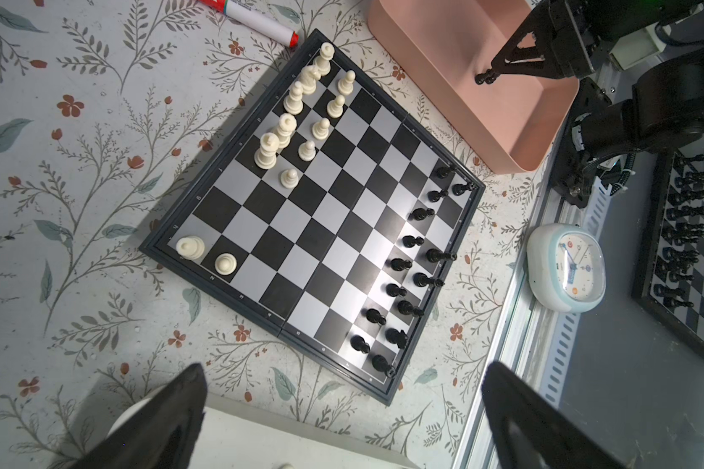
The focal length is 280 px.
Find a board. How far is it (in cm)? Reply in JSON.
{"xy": [311, 239], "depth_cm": 25.8}
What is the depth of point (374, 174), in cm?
28.8
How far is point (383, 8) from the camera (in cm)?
29.3
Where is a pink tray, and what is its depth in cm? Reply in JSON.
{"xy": [446, 13], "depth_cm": 37.1}
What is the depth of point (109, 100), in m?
0.235
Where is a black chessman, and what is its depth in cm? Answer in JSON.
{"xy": [395, 336], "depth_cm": 26.4}
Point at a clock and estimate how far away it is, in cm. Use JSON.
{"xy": [563, 251], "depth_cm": 35.7}
